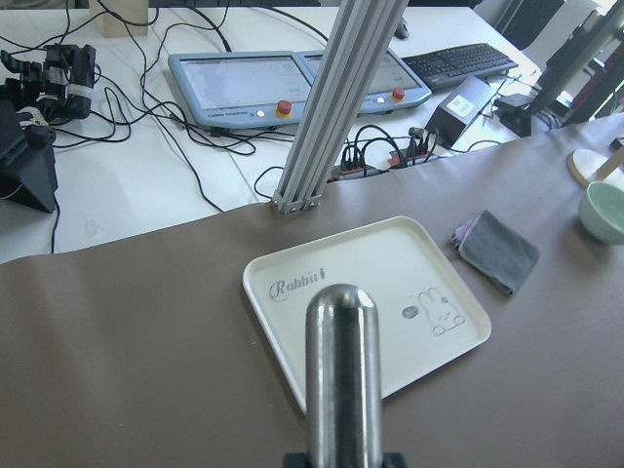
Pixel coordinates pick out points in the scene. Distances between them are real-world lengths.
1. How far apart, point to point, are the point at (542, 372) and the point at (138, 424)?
Approximately 49.2 cm.
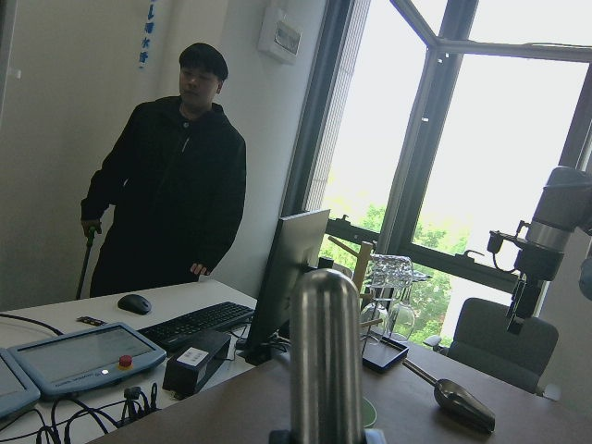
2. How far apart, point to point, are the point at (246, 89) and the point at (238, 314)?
Approximately 150.4 cm.
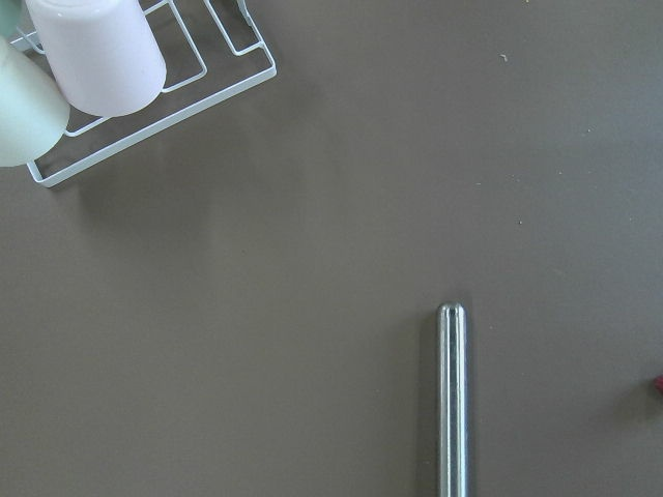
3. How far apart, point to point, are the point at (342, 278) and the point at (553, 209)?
Approximately 19.5 cm.
